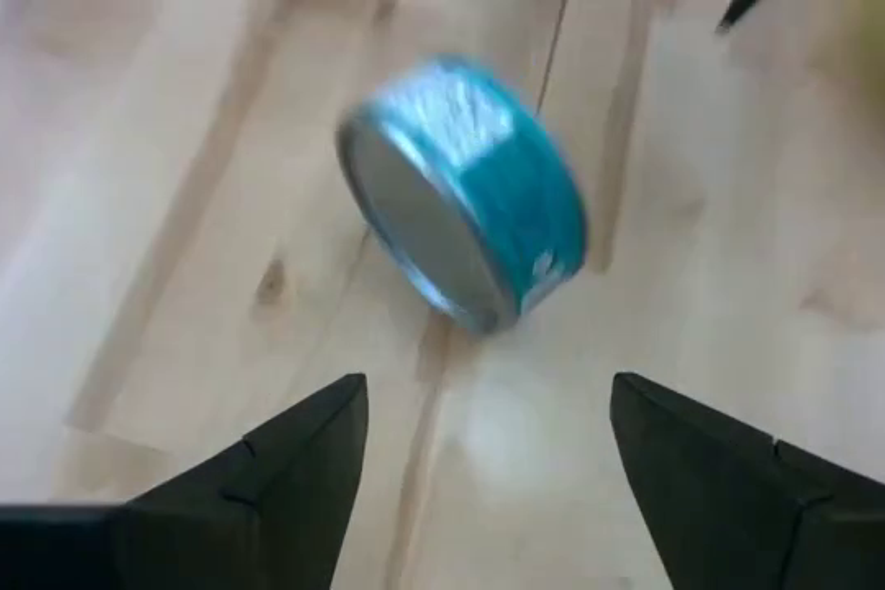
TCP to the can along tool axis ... 3 centimetres
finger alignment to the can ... left by 1 centimetre / up by 4 centimetres
